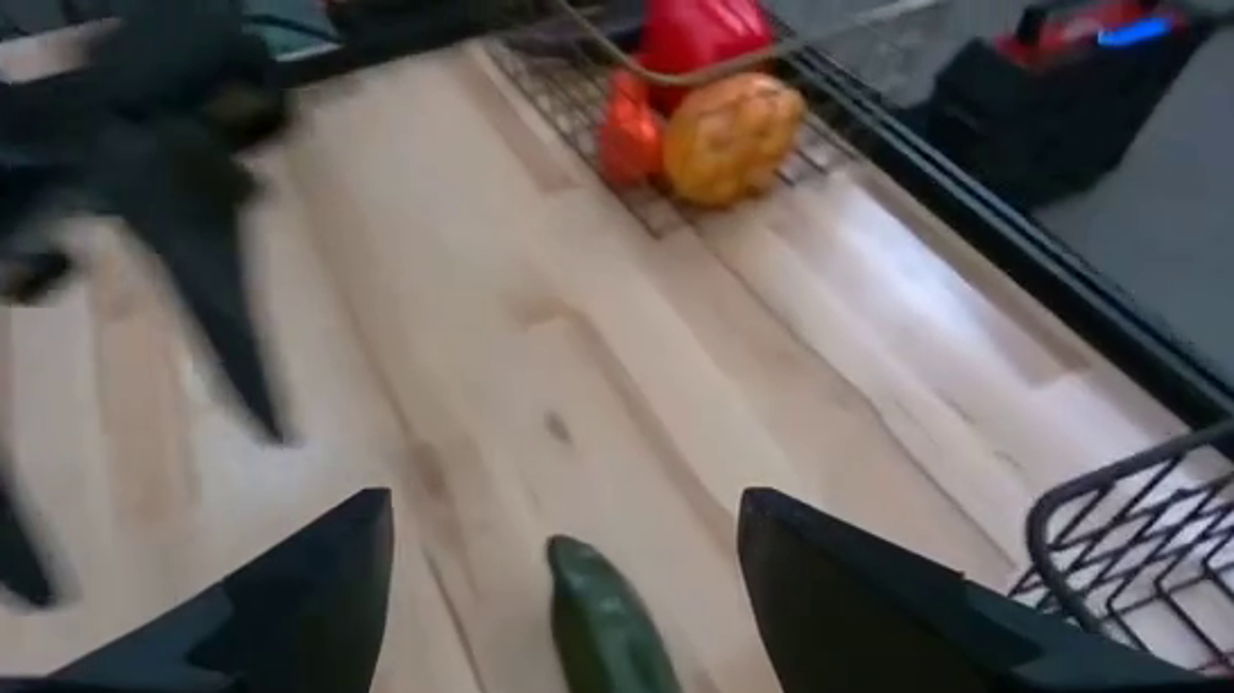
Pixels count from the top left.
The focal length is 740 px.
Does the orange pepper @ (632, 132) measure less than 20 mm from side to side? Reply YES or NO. NO
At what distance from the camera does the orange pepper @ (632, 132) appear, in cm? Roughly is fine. About 45 cm
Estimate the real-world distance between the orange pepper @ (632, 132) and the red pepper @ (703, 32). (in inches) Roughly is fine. About 3 in
